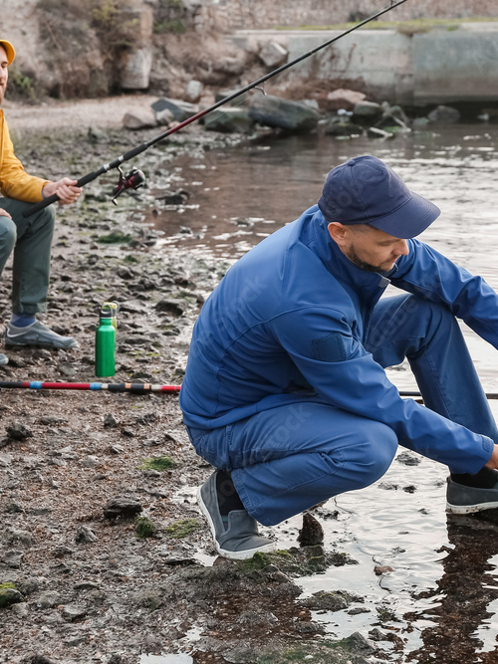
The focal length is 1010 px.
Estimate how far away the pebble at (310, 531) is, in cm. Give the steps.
Edge pixels: (308, 513), (308, 546)
Physical size ≈ 11.4 cm
Size in the image = 546 − 513 = 33 px
Distance from the camera = focal length × physical size / size in the image = 1010 × 11.4 / 33 = 348.9 cm
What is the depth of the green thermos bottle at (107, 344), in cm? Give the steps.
Edge pixels: (107, 302), (104, 377)
Physical size ≈ 37.3 cm
Size in the image = √((107 − 104)² + (377 − 302)²) = 75 px
Distance from the camera = focal length × physical size / size in the image = 1010 × 37.3 / 75 = 502.3 cm
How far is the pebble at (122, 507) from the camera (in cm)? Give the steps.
Edge pixels: (103, 508), (142, 505)
Physical size ≈ 13.9 cm
Size in the image = √((142 − 103)² + (508 − 505)²) = 39 px
Distance from the camera = focal length × physical size / size in the image = 1010 × 13.9 / 39 = 360.0 cm
